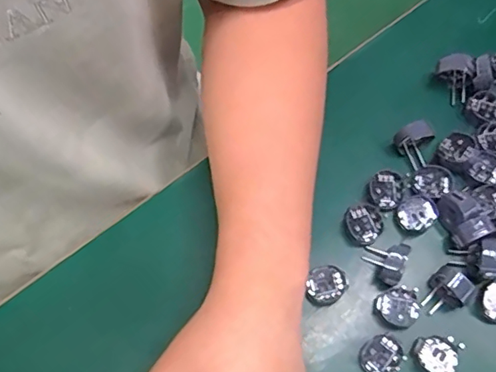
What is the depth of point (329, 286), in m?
0.351
